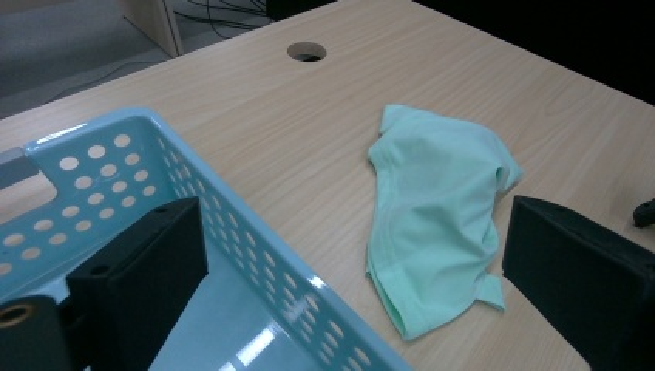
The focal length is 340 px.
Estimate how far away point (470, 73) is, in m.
0.418
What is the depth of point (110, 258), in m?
0.063
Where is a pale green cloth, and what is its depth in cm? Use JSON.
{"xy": [444, 164], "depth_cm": 23.7}
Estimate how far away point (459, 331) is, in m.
0.216
